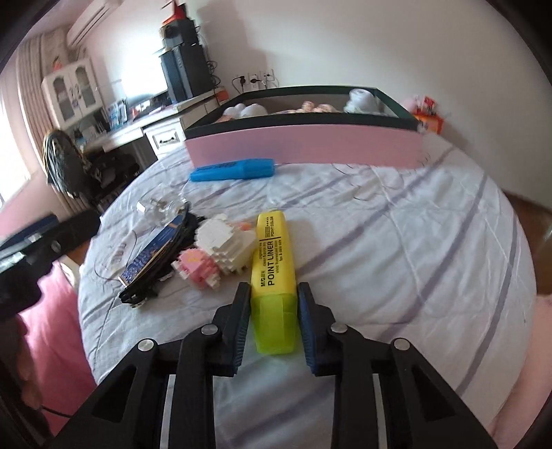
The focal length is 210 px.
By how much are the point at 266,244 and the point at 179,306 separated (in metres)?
0.071

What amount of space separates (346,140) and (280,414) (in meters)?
0.233

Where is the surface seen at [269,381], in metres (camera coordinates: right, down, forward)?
(-0.001, 0.071, 0.088)

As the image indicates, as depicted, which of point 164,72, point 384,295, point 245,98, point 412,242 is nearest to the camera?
point 384,295

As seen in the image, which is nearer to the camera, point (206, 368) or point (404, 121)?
point (206, 368)

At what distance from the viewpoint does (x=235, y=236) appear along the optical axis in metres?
0.129

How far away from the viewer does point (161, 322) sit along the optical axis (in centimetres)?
11.7

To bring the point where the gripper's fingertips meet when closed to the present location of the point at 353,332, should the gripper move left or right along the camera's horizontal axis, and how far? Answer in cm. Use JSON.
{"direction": "right", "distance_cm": 3.1}

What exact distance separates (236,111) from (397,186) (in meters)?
0.251

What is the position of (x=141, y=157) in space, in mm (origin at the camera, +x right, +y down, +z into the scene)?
(-1416, -862, 1888)

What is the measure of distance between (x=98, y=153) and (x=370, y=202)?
6.335 ft

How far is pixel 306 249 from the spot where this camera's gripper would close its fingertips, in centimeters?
3.8

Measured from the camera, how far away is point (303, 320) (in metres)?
0.088

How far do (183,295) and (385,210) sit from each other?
6.53 inches

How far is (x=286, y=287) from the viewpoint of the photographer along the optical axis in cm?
10.9

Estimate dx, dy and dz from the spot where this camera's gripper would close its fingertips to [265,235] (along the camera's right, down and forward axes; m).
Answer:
(-0.006, -0.037, 0.013)

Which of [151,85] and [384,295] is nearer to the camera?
[384,295]

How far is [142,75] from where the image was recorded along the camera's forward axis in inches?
40.98

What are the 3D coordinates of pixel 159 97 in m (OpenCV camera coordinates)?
(-0.873, -1.081, 1.218)

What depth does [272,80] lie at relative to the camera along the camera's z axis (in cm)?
111.0

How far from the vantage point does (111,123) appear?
1.481 m

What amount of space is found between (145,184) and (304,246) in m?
0.248

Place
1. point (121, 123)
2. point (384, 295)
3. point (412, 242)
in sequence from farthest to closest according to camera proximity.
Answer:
point (121, 123) > point (412, 242) > point (384, 295)

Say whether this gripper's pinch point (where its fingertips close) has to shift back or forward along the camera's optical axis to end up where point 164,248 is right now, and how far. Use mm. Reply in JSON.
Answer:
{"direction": "forward", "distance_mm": 19}

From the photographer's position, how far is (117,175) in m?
1.344

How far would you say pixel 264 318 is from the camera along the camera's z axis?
101 millimetres

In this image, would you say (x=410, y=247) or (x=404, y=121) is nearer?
(x=410, y=247)
